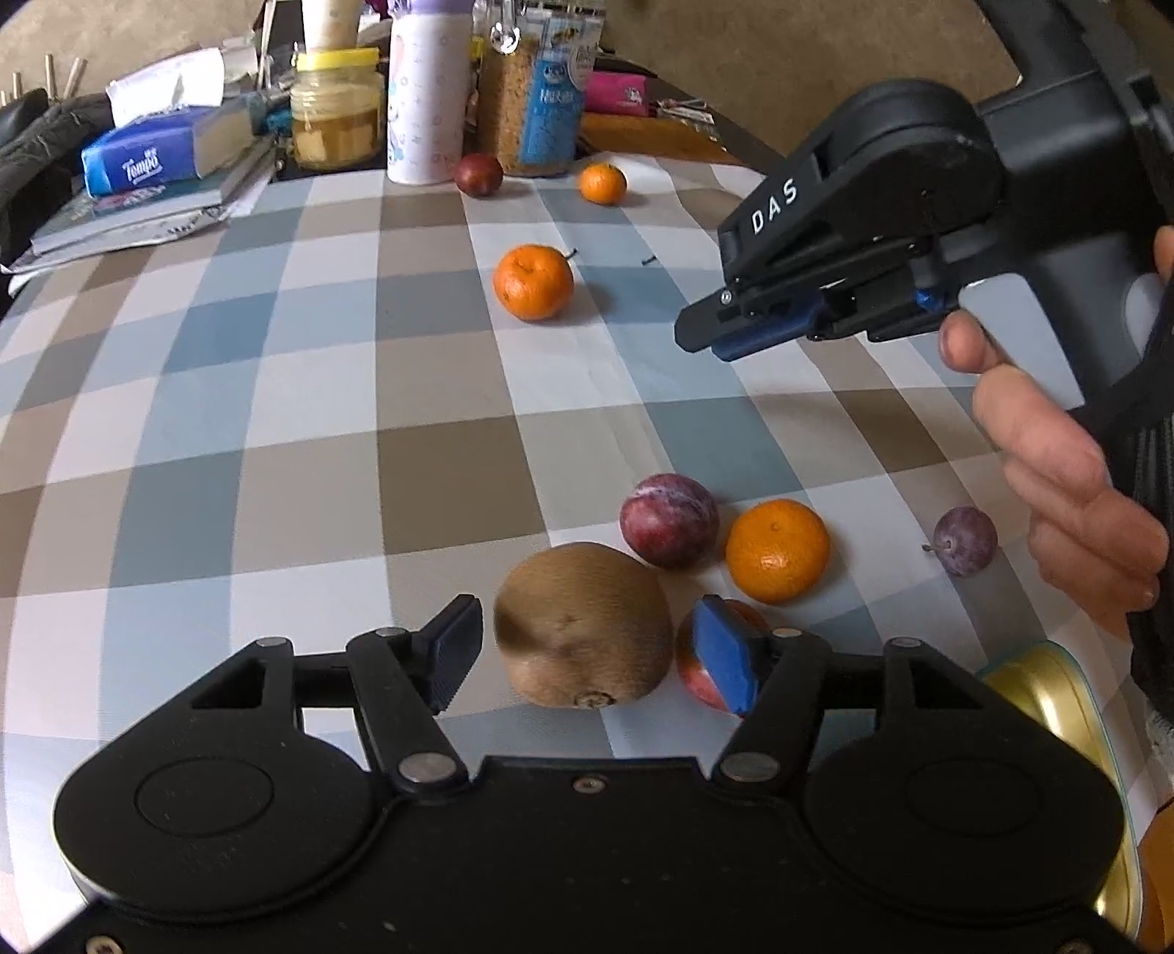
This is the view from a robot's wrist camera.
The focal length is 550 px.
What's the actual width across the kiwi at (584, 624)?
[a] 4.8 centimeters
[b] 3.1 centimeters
[a] 4.8 centimeters
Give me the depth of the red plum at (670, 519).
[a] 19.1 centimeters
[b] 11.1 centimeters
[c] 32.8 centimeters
[a] 19.1 centimeters
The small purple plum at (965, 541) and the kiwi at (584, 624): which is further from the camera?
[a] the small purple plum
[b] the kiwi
[a] the small purple plum
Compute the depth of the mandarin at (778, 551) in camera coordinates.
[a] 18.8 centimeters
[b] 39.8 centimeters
[a] 18.8 centimeters
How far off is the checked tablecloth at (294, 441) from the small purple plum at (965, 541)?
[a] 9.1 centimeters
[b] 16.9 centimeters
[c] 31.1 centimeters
[c] 31.1 centimeters
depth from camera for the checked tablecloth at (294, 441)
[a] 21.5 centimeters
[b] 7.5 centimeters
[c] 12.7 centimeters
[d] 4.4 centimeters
[a] 21.5 centimeters
